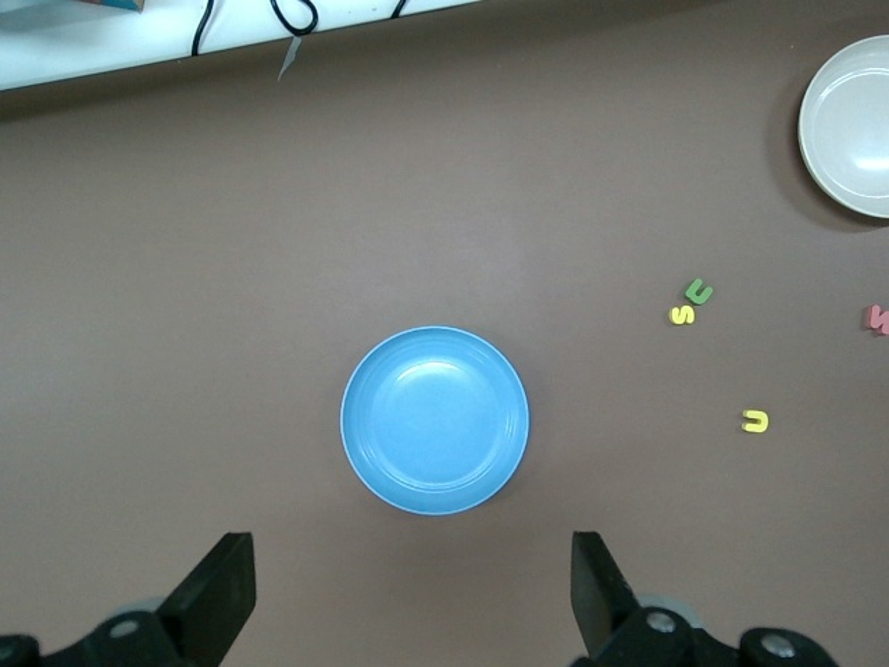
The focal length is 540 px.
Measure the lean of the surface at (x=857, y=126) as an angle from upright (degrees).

89 deg

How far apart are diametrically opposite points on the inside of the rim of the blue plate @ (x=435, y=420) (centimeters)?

19cm

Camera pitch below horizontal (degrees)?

87 deg

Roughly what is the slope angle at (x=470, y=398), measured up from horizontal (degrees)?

1 deg

